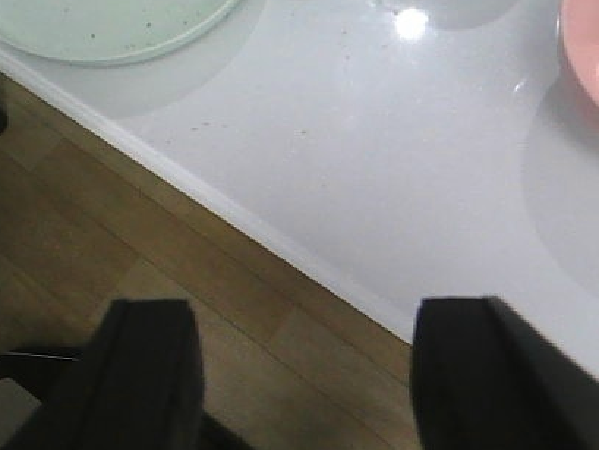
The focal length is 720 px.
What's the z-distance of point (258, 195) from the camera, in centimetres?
35.5 centimetres
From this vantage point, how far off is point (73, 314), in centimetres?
114.1 centimetres
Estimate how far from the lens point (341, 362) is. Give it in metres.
1.087 metres
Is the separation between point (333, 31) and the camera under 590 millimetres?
yes
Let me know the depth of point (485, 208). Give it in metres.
0.347 metres
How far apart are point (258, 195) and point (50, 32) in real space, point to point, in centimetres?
14.9 centimetres
